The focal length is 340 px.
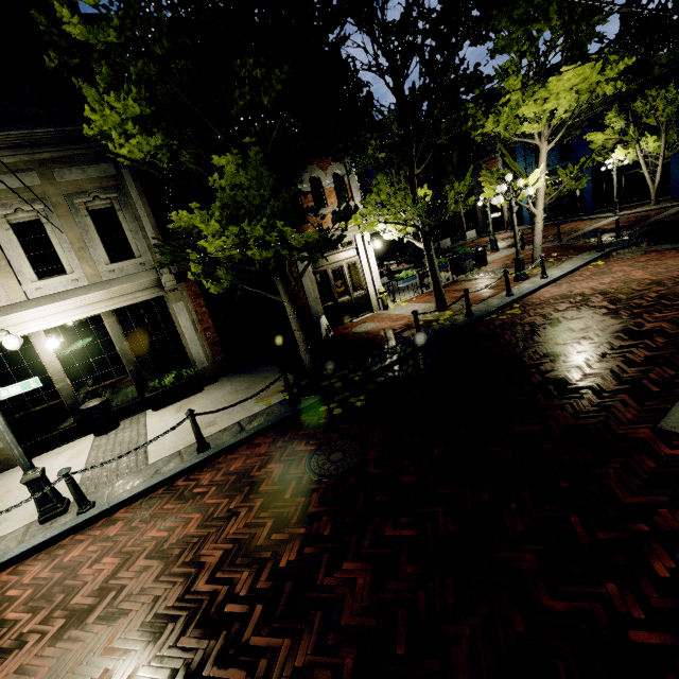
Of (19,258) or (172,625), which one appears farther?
(19,258)

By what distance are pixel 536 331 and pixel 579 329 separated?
33.4 inches

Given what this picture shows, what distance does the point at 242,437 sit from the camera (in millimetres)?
6668

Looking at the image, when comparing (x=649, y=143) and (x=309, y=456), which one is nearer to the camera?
(x=309, y=456)

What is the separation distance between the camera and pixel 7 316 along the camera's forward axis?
25.8 feet

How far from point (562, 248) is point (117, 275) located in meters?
18.1

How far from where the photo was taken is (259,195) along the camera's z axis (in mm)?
6348

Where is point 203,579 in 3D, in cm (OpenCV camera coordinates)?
(-158, 279, 394)

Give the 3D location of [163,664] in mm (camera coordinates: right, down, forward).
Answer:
(-1638, 3034, 3168)

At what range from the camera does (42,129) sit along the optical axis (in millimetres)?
7832

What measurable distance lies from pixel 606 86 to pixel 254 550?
47.4 ft

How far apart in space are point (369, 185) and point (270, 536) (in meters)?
11.2

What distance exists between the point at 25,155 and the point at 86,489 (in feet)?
25.1

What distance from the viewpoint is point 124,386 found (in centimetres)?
956

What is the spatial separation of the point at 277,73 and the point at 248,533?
6.67 m

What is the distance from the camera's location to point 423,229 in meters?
10.1

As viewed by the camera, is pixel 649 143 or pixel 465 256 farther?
pixel 649 143

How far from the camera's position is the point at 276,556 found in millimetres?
3982

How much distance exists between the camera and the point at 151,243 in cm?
934

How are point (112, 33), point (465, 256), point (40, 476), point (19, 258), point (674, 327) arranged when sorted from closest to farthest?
point (112, 33)
point (40, 476)
point (674, 327)
point (19, 258)
point (465, 256)

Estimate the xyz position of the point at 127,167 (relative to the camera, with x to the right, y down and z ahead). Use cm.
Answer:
(-555, -452, 890)

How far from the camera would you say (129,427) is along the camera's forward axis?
29.3ft

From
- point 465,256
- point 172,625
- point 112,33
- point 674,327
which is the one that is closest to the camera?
point 172,625
